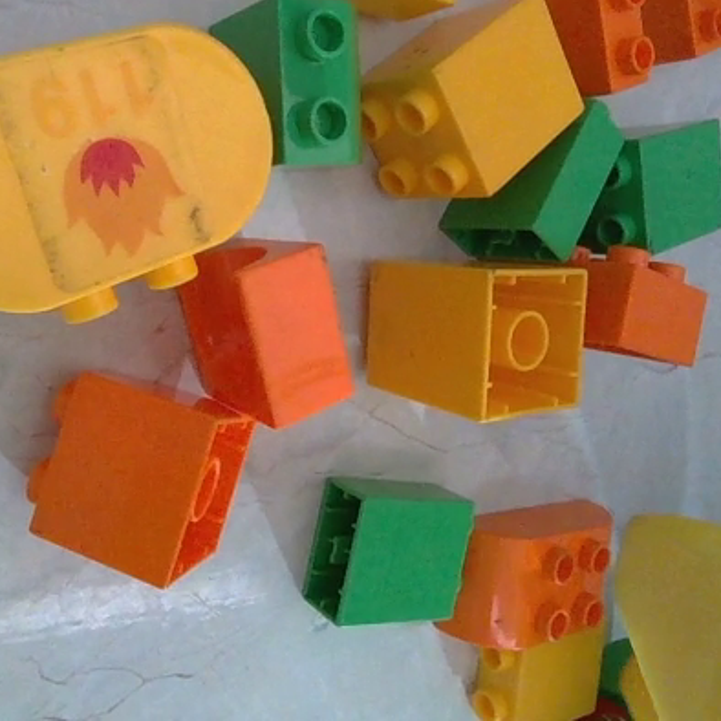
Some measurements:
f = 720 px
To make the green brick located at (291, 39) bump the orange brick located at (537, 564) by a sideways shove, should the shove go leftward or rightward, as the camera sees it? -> rightward
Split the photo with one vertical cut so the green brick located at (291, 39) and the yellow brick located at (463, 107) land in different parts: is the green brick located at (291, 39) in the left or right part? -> left
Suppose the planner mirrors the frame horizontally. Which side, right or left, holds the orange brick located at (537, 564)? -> left
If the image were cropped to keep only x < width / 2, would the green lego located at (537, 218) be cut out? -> yes
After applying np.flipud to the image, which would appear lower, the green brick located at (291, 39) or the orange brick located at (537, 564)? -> the green brick
